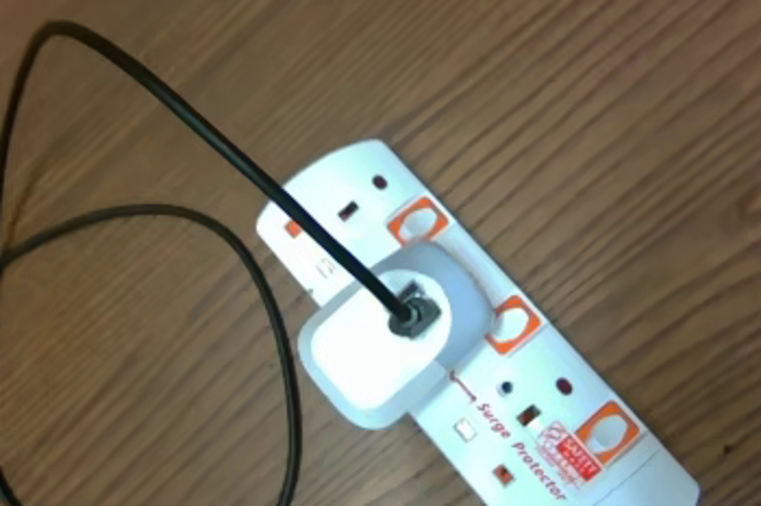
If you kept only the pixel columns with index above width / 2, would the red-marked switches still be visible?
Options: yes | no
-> yes
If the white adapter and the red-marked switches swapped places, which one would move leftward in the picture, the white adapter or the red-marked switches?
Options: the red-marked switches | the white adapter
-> the red-marked switches
